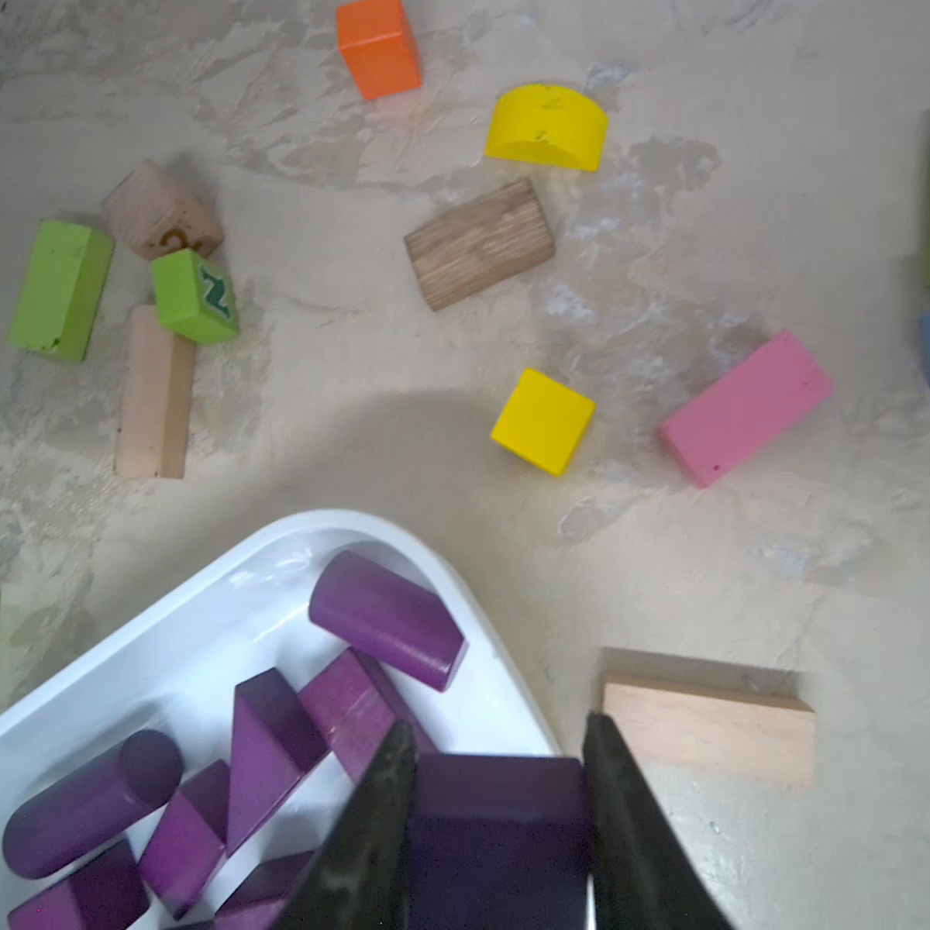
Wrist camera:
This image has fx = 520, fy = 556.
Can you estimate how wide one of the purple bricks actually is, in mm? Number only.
30

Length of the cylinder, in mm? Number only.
62

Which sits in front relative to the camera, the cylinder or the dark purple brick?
dark purple brick

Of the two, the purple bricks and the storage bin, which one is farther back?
purple bricks

